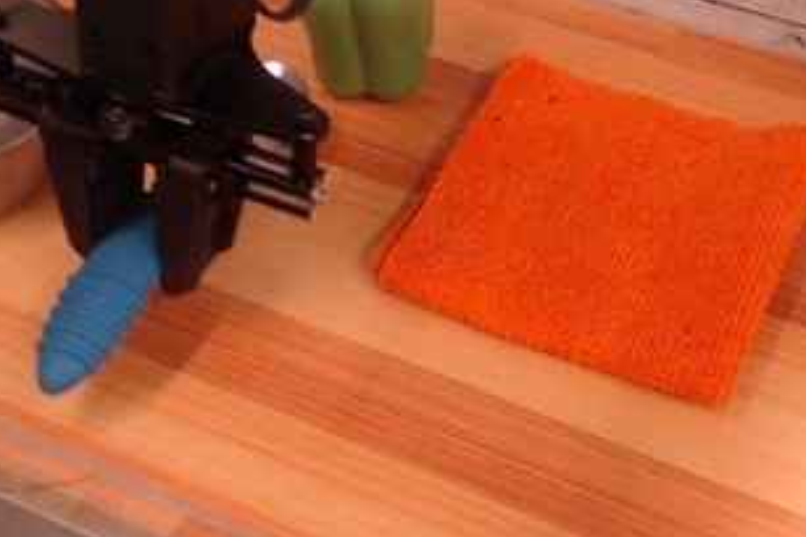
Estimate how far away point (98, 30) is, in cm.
39.7
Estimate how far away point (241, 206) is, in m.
0.442
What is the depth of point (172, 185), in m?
0.413
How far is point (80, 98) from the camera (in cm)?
42.3
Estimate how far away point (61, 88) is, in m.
0.423
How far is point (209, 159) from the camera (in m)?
0.408
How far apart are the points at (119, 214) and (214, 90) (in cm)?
6.6
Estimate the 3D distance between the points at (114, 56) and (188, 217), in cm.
4.7
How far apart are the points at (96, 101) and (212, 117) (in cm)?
4.5
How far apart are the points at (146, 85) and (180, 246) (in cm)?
4.9
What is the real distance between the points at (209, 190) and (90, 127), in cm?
3.8
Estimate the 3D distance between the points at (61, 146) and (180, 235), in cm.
3.9
